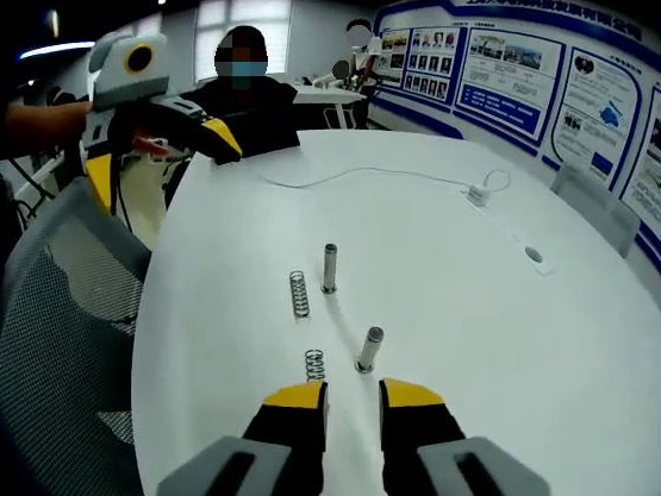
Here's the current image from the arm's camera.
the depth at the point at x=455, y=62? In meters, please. 2.017m
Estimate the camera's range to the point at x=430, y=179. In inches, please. 20.6in
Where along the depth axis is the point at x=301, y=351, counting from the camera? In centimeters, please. 21.0cm
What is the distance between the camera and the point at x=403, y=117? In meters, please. 3.326m
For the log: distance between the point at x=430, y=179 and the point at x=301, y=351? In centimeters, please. 47.5cm
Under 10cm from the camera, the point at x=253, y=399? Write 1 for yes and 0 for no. 0
